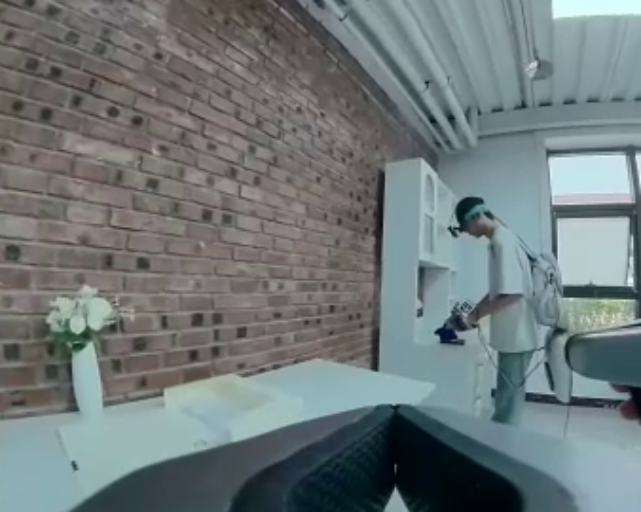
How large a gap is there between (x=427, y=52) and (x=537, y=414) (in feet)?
9.392

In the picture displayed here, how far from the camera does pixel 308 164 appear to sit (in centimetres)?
136.3

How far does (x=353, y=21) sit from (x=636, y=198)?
9.646ft

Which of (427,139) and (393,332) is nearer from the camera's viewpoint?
(393,332)

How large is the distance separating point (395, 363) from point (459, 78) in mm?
2363

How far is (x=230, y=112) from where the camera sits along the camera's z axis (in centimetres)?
104.3

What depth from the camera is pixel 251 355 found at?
1.104 metres

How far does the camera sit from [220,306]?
102.4 centimetres

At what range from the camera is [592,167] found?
1990mm

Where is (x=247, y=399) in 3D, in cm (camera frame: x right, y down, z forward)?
(-22.1, 40.0, 77.8)

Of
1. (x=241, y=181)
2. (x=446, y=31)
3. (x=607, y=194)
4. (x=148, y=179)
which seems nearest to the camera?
(x=148, y=179)

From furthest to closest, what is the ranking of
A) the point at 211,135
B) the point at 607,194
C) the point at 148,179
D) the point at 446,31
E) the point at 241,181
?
the point at 607,194 → the point at 446,31 → the point at 241,181 → the point at 211,135 → the point at 148,179

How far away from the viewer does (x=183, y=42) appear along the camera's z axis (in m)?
0.871

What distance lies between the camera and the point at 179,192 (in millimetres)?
918

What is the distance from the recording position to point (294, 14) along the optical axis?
1.250 metres

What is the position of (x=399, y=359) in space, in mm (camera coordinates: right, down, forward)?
(456, 630, 1612)

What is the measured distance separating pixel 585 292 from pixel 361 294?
2.293m

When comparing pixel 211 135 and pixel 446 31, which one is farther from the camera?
pixel 446 31

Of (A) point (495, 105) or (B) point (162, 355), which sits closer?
(B) point (162, 355)

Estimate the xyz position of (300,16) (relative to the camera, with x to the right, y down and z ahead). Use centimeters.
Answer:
(-17.0, -123.8, 128.0)

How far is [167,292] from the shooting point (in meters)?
0.885

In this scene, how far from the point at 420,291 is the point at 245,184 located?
1.600m

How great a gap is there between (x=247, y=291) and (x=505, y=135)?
284.1 centimetres
